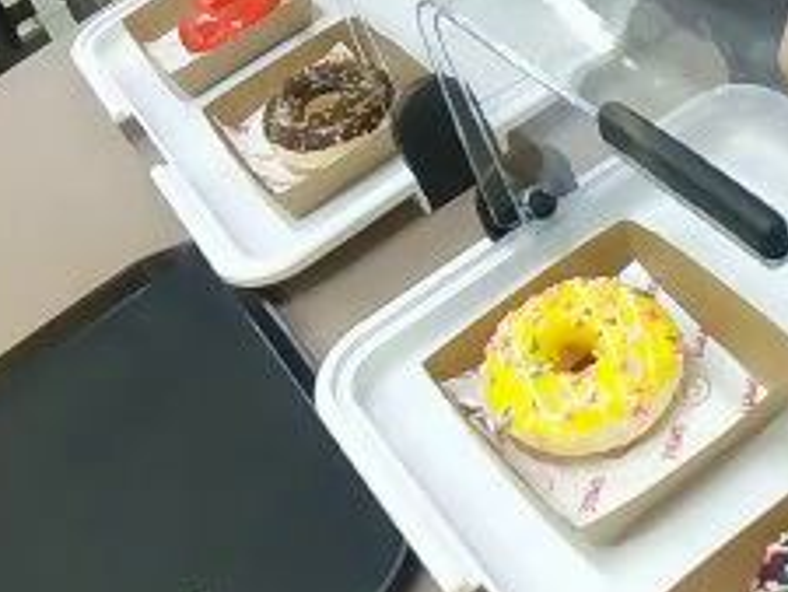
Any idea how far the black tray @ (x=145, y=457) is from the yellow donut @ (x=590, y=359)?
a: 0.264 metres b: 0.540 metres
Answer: a
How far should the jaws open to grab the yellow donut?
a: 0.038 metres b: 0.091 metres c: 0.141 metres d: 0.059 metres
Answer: b
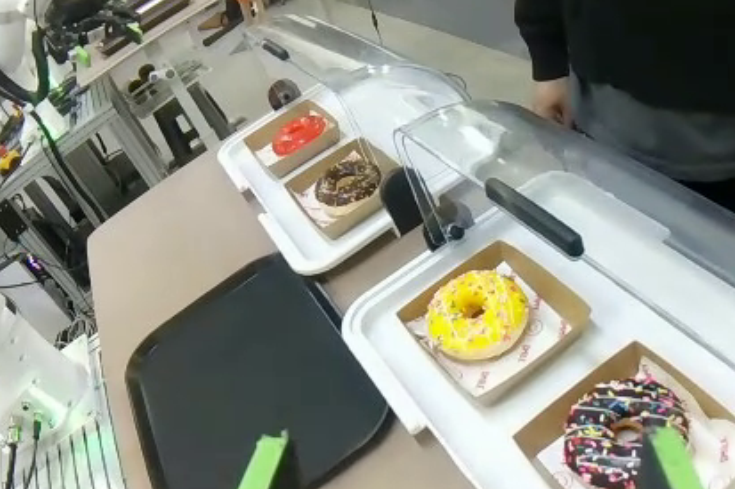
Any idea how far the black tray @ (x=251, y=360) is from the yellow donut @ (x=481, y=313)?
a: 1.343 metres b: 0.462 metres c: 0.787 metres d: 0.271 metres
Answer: d
